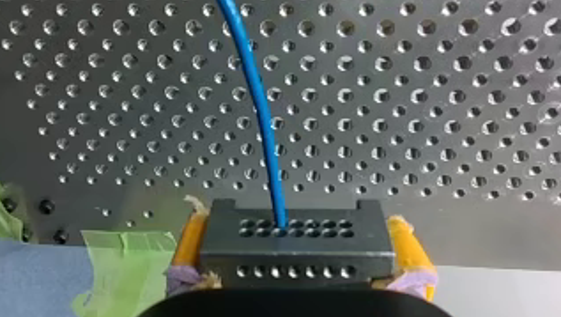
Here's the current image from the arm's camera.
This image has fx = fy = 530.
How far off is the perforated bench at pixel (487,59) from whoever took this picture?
10.7in, roughly.
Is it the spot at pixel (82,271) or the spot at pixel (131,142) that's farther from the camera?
the spot at pixel (82,271)
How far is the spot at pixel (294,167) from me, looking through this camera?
The depth is 13.2in.
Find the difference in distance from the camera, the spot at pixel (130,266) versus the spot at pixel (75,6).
Just about 5.1in.
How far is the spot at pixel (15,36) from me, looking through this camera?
I'd say 11.8in.
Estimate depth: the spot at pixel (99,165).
It's roughly 14.1in from the lens.
